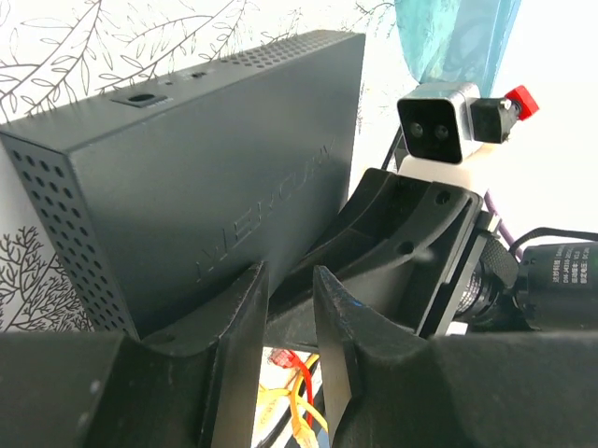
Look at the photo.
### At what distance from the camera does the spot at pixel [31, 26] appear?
3.1 in.

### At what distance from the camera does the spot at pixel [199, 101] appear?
3.6 in.

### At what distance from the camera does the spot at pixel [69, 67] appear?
3.4 in.

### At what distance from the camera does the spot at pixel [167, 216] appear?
3.7 in.

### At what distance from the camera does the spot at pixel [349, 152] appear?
8.6 in.

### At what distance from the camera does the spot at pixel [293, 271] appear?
7.5 in.

